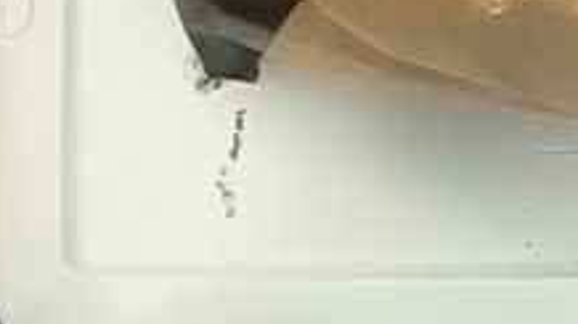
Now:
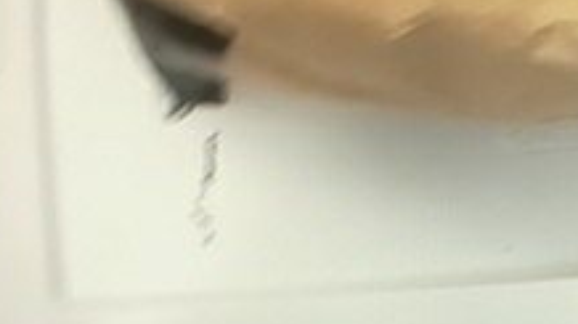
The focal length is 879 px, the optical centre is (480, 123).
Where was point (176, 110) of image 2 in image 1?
[206, 83]
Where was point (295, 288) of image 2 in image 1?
[313, 270]
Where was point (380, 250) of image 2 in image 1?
[401, 238]
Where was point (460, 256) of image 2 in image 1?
[480, 249]
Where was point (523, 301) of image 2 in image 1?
[540, 297]
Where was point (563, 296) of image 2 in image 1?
out of view
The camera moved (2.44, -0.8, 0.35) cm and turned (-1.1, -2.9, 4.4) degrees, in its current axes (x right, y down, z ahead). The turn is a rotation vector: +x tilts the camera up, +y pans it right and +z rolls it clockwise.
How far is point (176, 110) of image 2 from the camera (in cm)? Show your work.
Same point in image 1: (206, 83)
Lens distortion: small
Corrected for the turn = (206, 83) rotated by (1.1, 2.9, -4.4) degrees = (251, 86)
Disparity in x = 251 − 176 = 75 px
Pixels from centre = 251 − 480 = -229 px
Depth = (focal length × move right − pixels from centre × move ahead) / disparity = (879 × 2.44 − (-229) × 0.35) / 75 = (2144.76 − (-80.15)) / 75 = 2224.91 / 75 = 29.7 cm
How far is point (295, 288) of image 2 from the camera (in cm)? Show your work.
Same point in image 1: (313, 270)
Lens distortion: small
Corrected for the turn = (313, 270) rotated by (1.1, 2.9, -4.4) degrees = (370, 262)
Disparity in x = 370 − 295 = 75 px
Pixels from centre = 370 − 480 = -110 px
Depth = (focal length × move right − pixels from centre × move ahead) / disparity = (879 × 2.44 − (-110) × 0.35) / 75 = (2144.76 − (-38.5)) / 75 = 2183.26 / 75 = 29.1 cm
